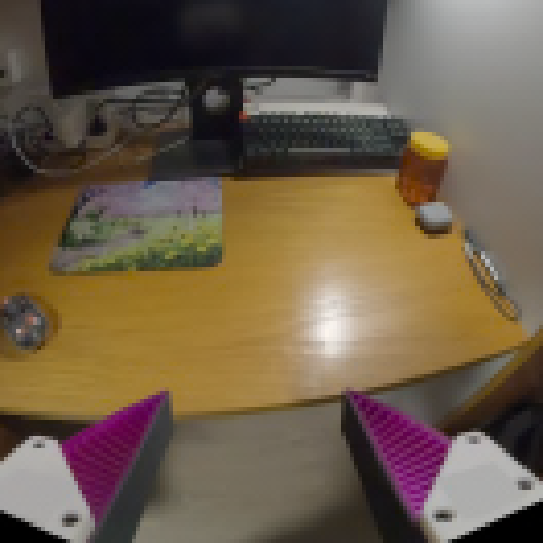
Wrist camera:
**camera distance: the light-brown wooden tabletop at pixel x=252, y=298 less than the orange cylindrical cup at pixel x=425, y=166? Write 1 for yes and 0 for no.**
1

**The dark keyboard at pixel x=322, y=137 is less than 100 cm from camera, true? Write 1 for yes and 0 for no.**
1

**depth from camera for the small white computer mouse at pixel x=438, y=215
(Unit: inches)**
21.8 in

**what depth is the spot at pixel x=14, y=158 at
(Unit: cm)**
65.5 cm

